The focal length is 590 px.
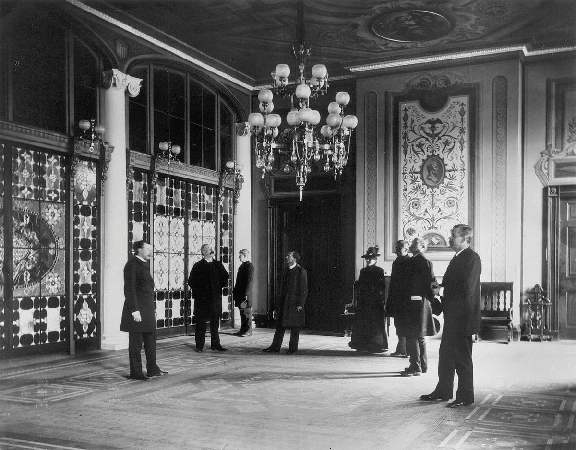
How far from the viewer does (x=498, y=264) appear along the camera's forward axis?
903 centimetres

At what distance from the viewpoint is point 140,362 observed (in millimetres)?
5926

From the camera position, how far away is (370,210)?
9898 mm

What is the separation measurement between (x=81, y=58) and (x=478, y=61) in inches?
233

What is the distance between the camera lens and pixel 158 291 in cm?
891

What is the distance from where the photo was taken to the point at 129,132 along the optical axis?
8.43 meters

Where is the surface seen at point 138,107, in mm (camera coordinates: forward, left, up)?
(8594, 2194, 1717)

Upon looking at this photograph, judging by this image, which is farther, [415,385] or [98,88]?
[98,88]

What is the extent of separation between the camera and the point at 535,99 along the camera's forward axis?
29.8 feet

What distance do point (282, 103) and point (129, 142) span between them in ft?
11.6

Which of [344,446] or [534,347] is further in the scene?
[534,347]

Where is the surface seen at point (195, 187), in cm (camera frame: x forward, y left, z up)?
(974, 154, 62)

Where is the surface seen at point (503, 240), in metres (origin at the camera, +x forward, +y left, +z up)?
(9.03, -3.32, -0.24)

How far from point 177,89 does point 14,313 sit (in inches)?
173

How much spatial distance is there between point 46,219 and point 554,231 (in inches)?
285

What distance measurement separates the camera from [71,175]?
7383 millimetres

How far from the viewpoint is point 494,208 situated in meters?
9.13

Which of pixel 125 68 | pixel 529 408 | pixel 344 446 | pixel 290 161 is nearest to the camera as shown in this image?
pixel 344 446

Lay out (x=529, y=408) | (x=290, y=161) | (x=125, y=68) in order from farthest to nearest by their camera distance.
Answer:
(x=125, y=68)
(x=290, y=161)
(x=529, y=408)

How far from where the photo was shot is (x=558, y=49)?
9000mm

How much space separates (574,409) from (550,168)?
17.0 ft

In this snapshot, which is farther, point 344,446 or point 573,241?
point 573,241

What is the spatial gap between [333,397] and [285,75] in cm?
350
